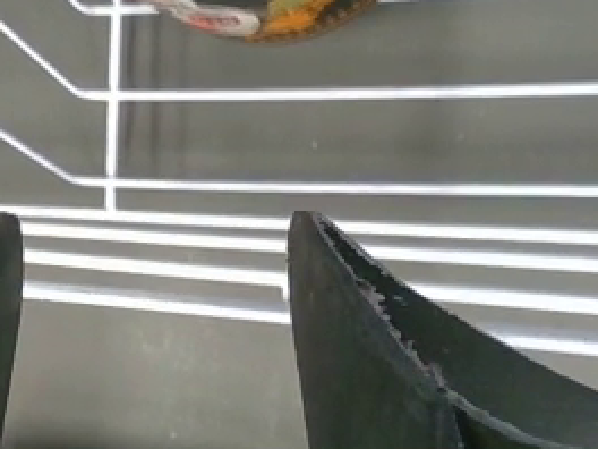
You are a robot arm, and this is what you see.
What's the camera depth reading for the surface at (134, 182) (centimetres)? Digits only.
32.9
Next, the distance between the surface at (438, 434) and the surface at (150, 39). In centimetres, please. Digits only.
27.3
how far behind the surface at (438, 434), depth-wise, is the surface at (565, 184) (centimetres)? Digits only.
21.0
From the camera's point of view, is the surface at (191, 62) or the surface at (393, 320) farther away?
surface at (191, 62)
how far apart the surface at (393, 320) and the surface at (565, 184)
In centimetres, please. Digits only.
19.6
